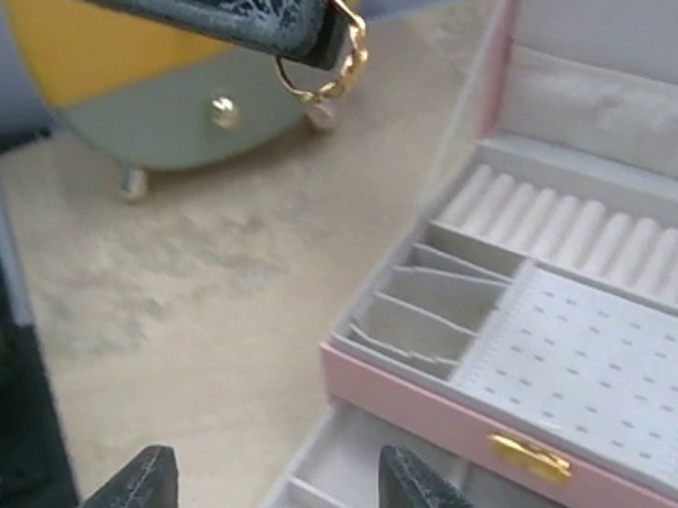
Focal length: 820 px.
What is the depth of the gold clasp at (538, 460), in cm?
35.0
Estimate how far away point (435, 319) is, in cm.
40.7
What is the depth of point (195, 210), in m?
0.59
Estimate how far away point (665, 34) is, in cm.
40.1
